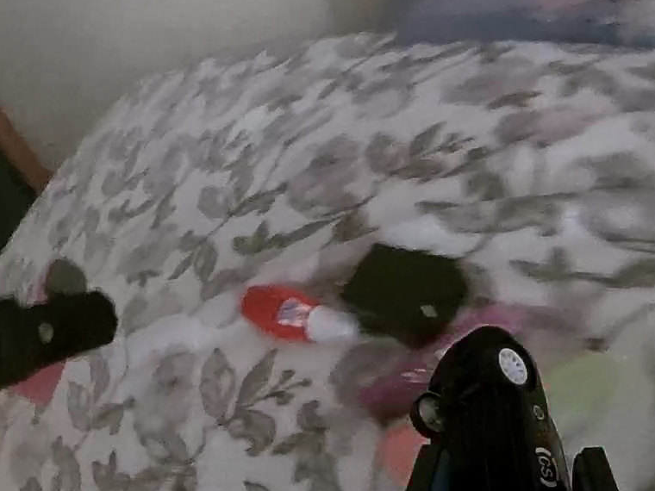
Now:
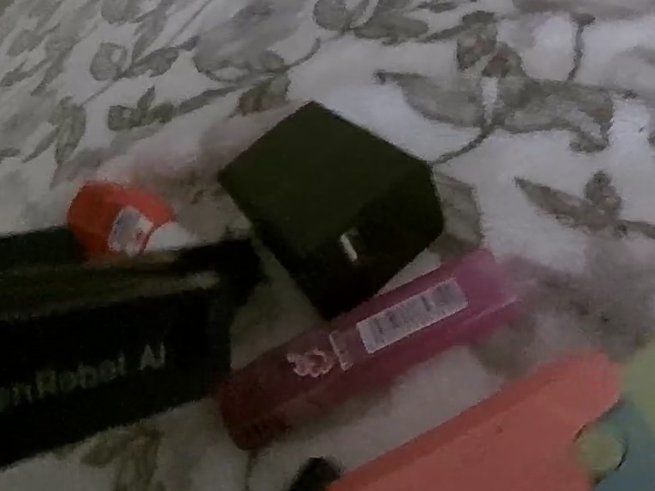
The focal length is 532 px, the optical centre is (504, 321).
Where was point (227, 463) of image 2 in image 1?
[372, 434]
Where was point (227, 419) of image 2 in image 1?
[371, 411]
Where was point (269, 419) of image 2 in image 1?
[395, 408]
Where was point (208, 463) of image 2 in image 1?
[360, 435]
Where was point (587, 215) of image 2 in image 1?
[550, 273]
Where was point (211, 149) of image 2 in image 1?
[324, 265]
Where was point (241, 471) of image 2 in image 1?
[379, 438]
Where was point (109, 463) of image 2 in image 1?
[290, 450]
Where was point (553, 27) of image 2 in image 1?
[522, 154]
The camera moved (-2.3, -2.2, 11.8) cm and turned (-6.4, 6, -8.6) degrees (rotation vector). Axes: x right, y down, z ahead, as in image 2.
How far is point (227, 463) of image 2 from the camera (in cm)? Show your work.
Match in image 1: (372, 434)
Lens distortion: too large to triangulate
Estimated depth: about 12.0 cm
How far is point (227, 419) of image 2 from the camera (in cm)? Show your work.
Match in image 1: (371, 411)
Lens distortion: too large to triangulate
Estimated depth: about 11.6 cm
